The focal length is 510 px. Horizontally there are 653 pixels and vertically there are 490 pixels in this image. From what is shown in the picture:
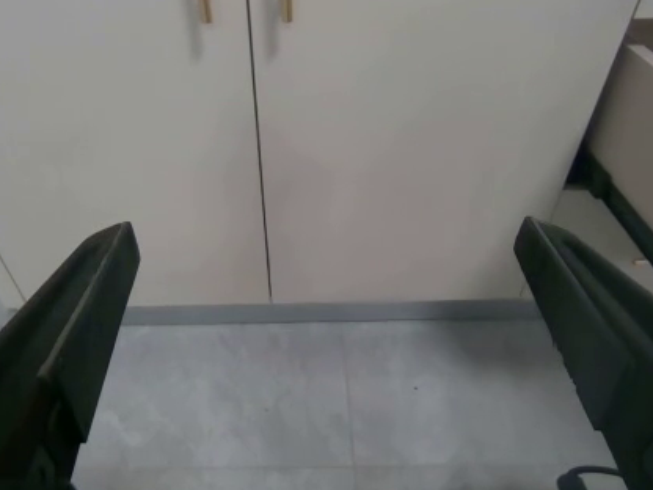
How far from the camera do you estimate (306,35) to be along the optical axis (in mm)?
561

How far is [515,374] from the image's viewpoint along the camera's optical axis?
89.8cm

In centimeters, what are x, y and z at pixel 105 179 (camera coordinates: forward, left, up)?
(66.0, 29.5, 8.7)

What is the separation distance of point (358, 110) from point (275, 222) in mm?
205

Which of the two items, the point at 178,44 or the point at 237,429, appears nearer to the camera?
the point at 178,44

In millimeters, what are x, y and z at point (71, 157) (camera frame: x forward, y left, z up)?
(634, 329, 113)

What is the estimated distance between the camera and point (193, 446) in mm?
785

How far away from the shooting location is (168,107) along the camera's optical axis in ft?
1.976

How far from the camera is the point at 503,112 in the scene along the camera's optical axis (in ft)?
2.112

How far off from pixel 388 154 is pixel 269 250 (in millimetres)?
234

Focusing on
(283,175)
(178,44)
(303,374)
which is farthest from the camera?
(303,374)

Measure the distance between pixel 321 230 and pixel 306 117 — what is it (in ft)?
0.615

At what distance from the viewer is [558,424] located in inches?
32.71

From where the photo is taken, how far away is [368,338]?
95.2cm

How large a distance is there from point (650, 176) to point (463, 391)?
0.451 m

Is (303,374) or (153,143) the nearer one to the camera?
(153,143)

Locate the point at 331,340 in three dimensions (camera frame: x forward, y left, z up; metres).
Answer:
(0.948, -0.008, -0.177)

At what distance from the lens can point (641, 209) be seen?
1.962 ft

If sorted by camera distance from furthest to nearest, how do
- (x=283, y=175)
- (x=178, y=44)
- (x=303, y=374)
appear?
1. (x=303, y=374)
2. (x=283, y=175)
3. (x=178, y=44)

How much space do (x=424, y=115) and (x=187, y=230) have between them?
36.4 centimetres

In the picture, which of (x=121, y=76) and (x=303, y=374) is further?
(x=303, y=374)

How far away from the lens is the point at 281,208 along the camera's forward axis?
0.722 meters

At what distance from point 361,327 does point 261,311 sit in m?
0.193
